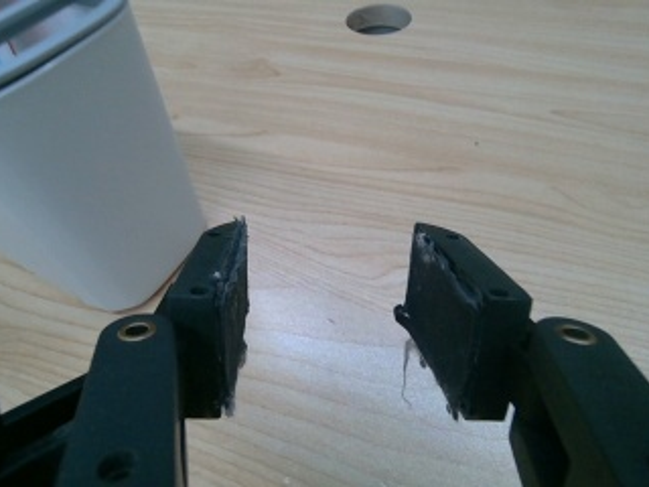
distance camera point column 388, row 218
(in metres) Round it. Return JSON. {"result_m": 0.22}
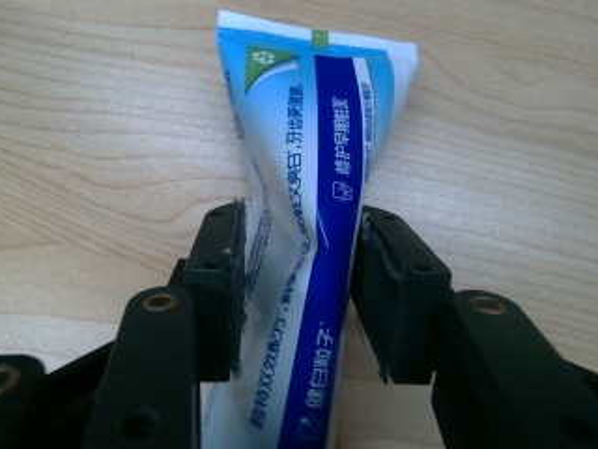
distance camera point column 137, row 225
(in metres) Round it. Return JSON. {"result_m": 0.12}
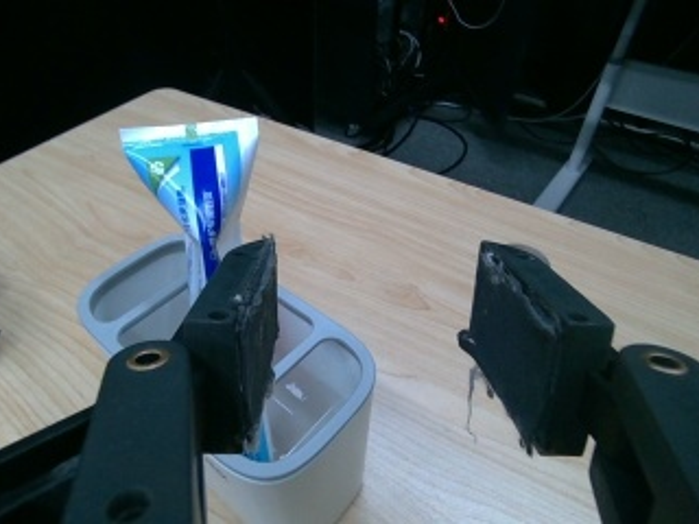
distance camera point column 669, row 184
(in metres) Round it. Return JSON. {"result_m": 1.59}
